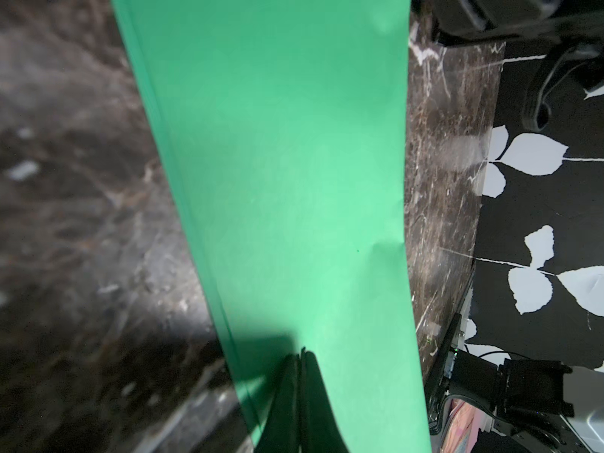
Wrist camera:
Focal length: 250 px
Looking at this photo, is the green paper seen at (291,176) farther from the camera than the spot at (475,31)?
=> no
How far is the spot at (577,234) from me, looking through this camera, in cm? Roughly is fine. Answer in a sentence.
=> The spot at (577,234) appears at a camera distance of 52 centimeters.
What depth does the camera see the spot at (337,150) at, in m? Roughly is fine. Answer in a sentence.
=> From where the picture was taken, the spot at (337,150) is about 0.09 meters away.
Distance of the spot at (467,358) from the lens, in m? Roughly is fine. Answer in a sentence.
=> The camera sees the spot at (467,358) at a depth of 0.37 meters.
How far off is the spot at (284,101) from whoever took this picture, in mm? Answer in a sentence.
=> The spot at (284,101) is at a depth of 71 millimeters.
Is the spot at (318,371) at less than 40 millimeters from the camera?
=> no
